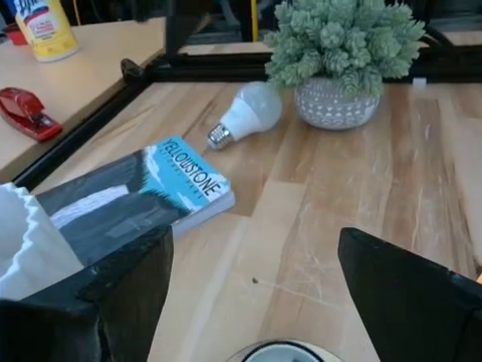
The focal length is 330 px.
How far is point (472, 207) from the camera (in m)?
0.26
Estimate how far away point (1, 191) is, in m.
0.17
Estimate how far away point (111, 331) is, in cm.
6.2
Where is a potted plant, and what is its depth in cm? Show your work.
Location: (344, 41)
Opposite edges: (266, 64), (410, 64)
Span in pixels = 410 - 266 = 144 px
Actual span ≈ 13.6 cm
Distance from the camera = focal length · actual span / span in pixels = 330 · 13.6 / 144 = 31.2 cm
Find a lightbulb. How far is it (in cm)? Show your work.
Location: (252, 115)
Opposite edges: (229, 108), (261, 131)
Span in pixels = √((261 - 229)² + (131 - 108)²) = 39 px
Actual span ≈ 4.5 cm
Distance from the camera = focal length · actual span / span in pixels = 330 · 4.5 / 39 = 38.1 cm
